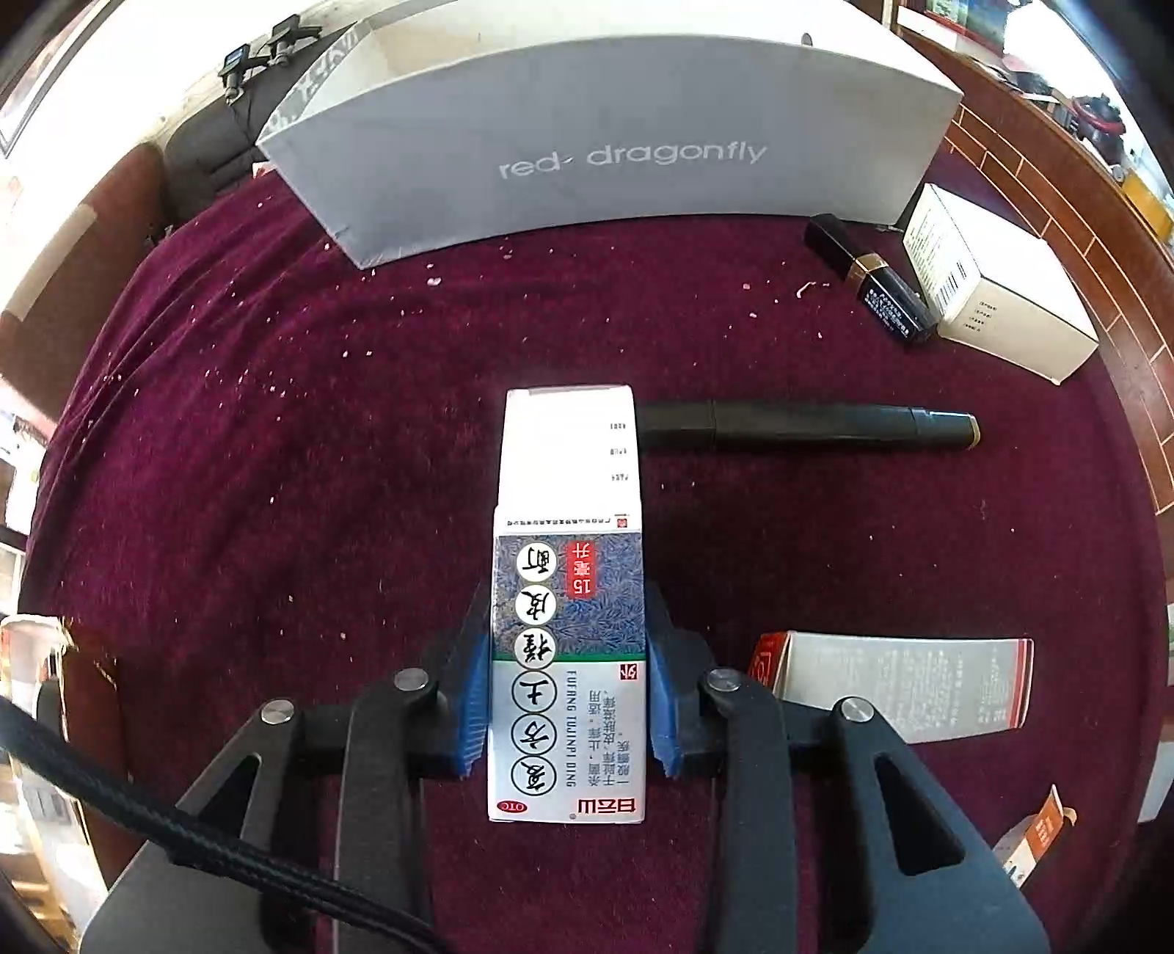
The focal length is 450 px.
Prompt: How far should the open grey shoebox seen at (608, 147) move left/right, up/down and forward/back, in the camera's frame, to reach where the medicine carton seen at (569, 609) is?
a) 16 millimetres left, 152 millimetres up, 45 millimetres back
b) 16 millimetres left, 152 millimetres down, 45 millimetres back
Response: b

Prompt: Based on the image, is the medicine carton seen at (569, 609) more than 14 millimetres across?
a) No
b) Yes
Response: b

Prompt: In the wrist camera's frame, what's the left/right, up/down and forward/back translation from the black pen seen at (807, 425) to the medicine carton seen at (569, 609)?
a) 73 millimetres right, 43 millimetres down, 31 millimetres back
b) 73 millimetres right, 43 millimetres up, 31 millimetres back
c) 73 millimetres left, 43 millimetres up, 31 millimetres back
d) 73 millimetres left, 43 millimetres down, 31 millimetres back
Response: d

